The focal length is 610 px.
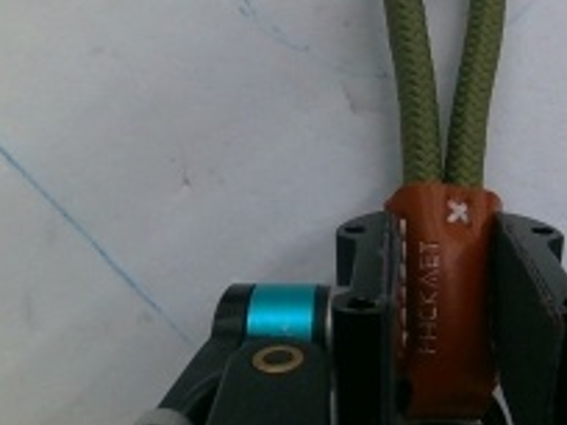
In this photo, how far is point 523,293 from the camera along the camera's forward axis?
0.252ft

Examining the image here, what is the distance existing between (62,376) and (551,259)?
8.8 cm

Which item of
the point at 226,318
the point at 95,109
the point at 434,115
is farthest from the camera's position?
the point at 95,109

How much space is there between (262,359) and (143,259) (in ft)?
0.179

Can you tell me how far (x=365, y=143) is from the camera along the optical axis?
0.396 ft

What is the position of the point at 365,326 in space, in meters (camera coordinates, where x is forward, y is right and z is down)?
(0.071, 0.010, 0.014)

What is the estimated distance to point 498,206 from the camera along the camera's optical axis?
0.093 metres

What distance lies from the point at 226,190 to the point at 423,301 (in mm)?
48

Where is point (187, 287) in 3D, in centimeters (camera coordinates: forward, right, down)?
(11.8, -1.7, 1.4)

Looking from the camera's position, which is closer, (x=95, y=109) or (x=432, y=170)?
(x=432, y=170)

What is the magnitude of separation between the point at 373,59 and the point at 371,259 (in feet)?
0.190

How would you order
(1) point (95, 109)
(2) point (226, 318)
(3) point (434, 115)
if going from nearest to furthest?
(2) point (226, 318), (3) point (434, 115), (1) point (95, 109)

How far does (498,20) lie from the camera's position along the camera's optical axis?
4.63 inches

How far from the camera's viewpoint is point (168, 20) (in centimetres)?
12.9

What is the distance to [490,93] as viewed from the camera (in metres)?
0.115

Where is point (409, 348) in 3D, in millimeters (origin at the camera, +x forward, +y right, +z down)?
(88, 19, 20)

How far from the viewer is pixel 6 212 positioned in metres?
0.123

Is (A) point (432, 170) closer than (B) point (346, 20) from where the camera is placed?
Yes

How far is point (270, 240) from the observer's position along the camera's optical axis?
118 millimetres

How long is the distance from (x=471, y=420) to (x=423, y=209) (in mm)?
34

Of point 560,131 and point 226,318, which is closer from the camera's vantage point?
point 226,318

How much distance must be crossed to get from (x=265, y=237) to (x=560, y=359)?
0.210 ft

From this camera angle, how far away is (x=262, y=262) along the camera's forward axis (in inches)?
4.63
